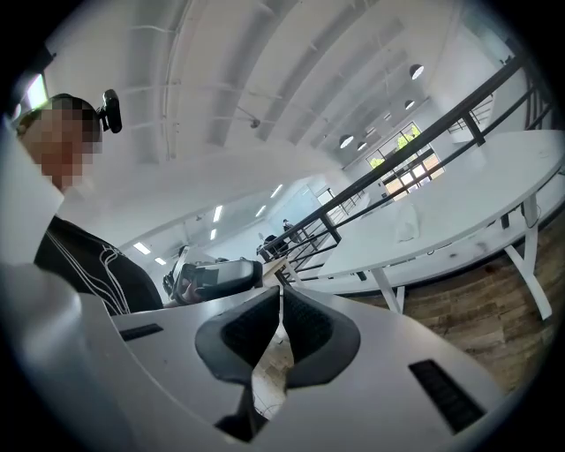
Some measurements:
(1) the depth at point <371, 151>?
(A) 620 centimeters
(B) 925 centimeters
(C) 2064 centimeters
(D) 1382 centimeters
Solution: (A) 620 centimeters
(2) Can you tell how far point <200, 274> is from the camera?
(A) 29 centimeters
(B) 17 centimeters
Solution: (B) 17 centimeters
(3) Between point <187, 241> and point <261, 118>, which is at greater depth?
(A) point <187, 241>
(B) point <261, 118>
Solution: (A) point <187, 241>
(4) How far is point <261, 118> located from point <187, 241>?
(A) 1302 centimeters
(B) 664 centimeters
Solution: (B) 664 centimeters
(5) Depth reading at point <321, 283>?
(A) 96 centimeters
(B) 201 centimeters
Solution: (B) 201 centimeters
(6) I want to know how far point <371, 151> is from point <200, 274>.
(A) 1689 centimeters
(B) 896 centimeters
(C) 3184 centimeters
(D) 475 centimeters
Solution: (B) 896 centimeters
